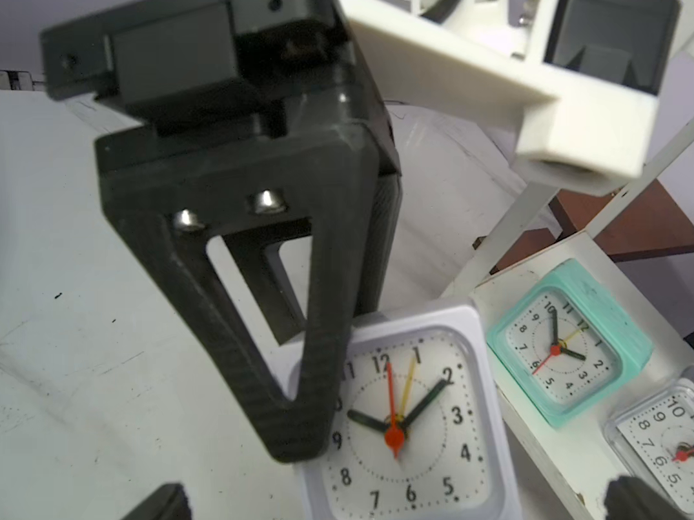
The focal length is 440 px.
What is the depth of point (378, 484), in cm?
12.0
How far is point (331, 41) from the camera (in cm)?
9.9
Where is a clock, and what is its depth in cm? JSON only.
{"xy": [569, 344], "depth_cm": 22.6}
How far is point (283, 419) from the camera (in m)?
0.113
